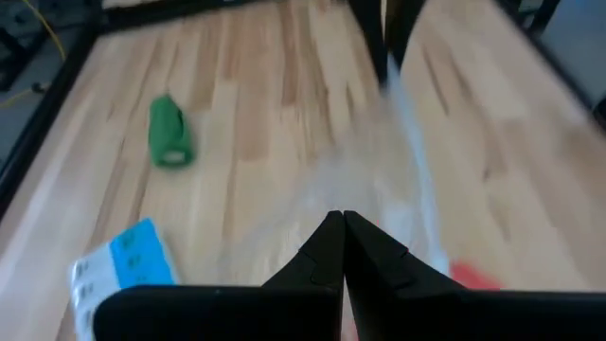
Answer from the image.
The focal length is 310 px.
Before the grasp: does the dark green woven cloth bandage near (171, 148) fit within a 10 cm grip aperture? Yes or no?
yes
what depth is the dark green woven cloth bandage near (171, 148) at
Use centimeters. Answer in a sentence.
In this image, the depth of the dark green woven cloth bandage near (171, 148) is roughly 37.4 cm.
